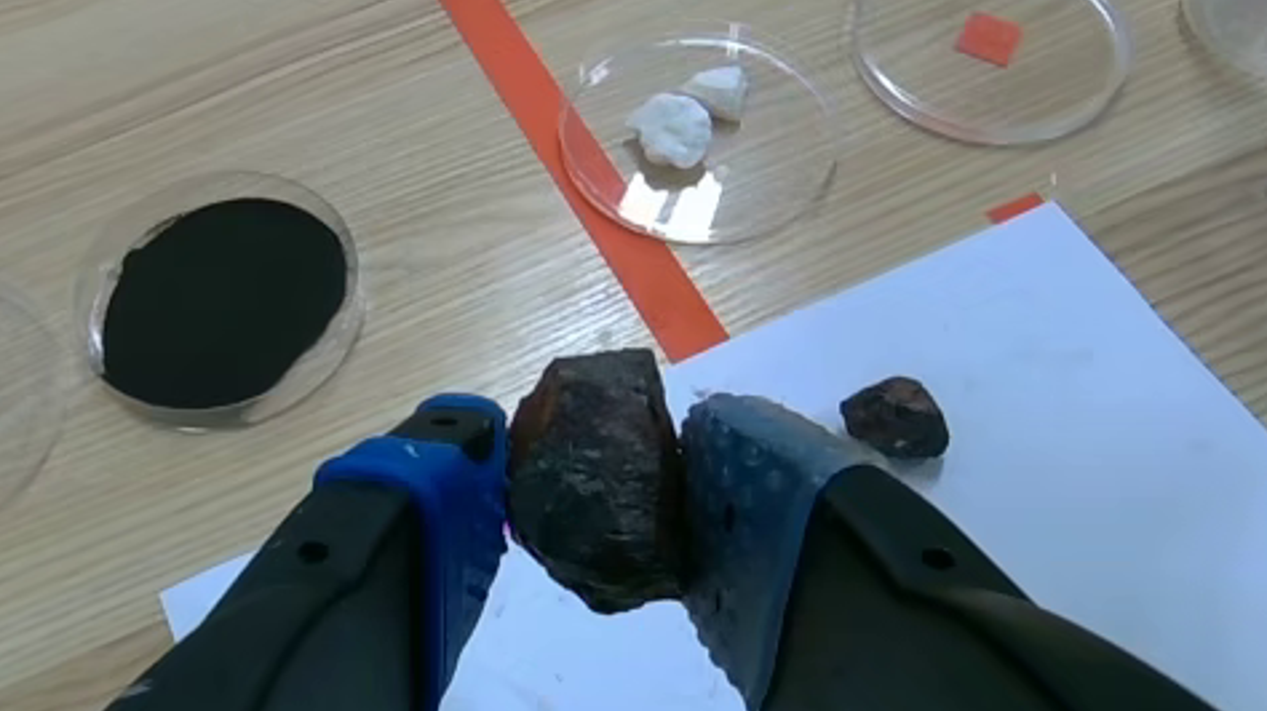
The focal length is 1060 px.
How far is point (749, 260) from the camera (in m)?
0.33
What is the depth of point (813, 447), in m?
0.12
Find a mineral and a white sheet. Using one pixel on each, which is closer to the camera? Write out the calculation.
Mineral: at (594, 466), depth ≈ 14.1 cm
White sheet: at (1177, 533), depth ≈ 28.2 cm
Comparison: 14.1 < 28.2
Closer to the camera: mineral
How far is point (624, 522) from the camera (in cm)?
13.8
